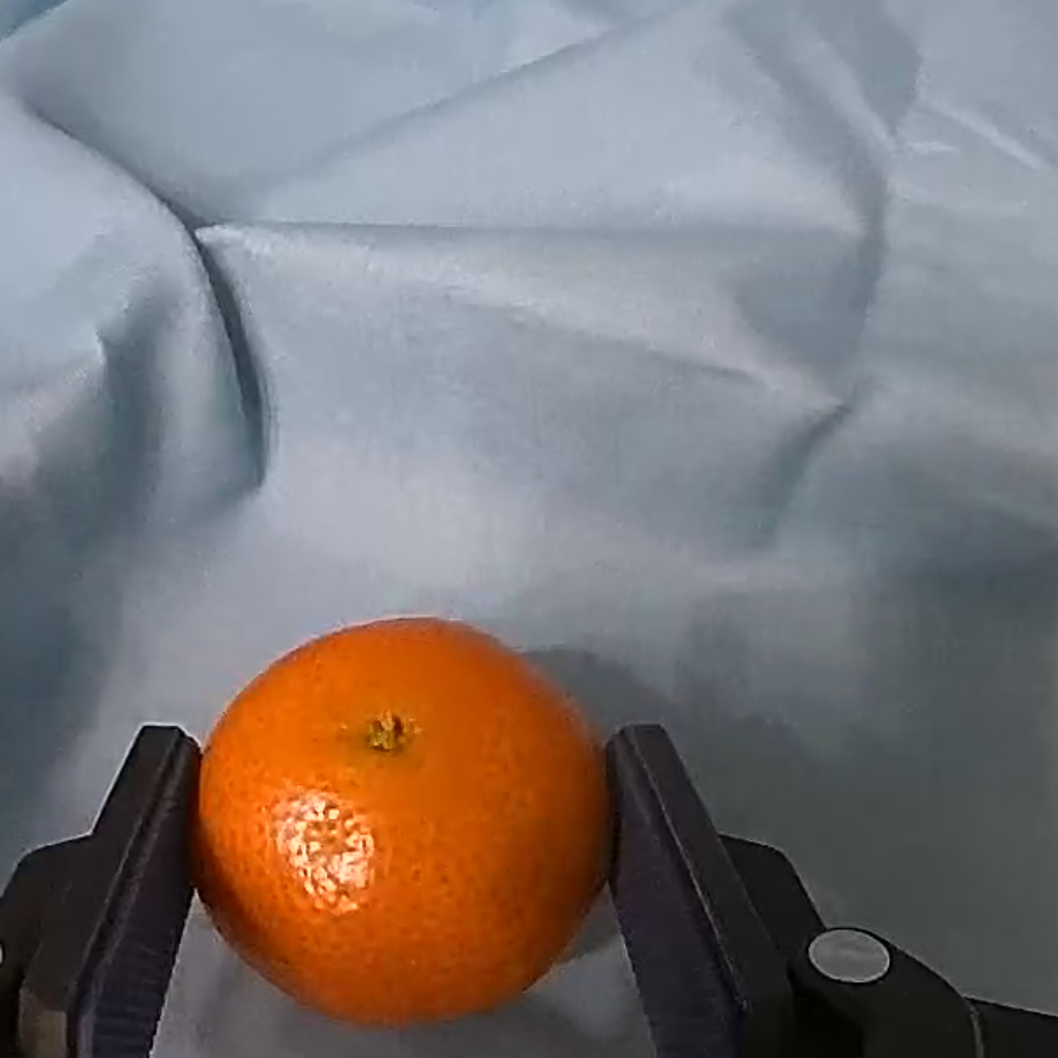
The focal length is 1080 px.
Question: How wide is the orange at (405, 789), for grasping purposes? (Unit: centimeters) A rough figure will do. Digits only.
Answer: 4

Question: What's the distance from my viewpoint to the cloth at (696, 130)? (Unit: centimeters) A rough figure will do. Digits only.
Answer: 19

